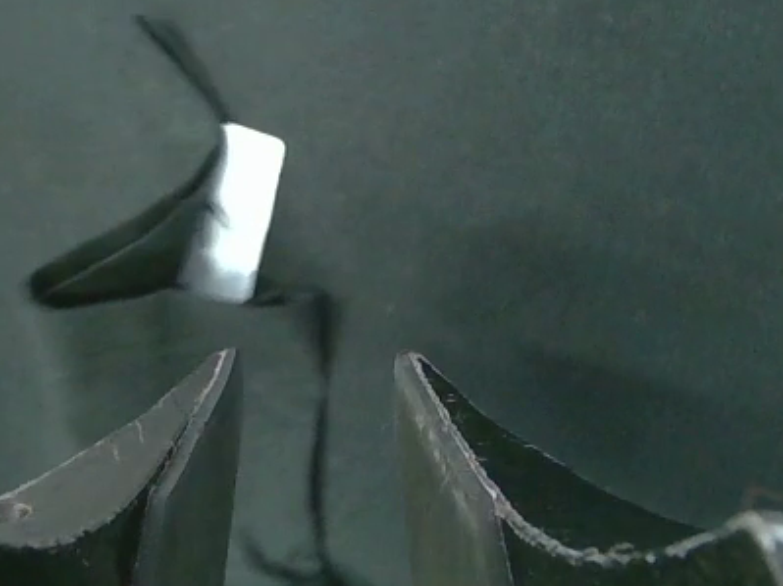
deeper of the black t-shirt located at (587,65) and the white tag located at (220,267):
the white tag
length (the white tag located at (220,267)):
48 millimeters
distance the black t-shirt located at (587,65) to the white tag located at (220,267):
108 millimeters
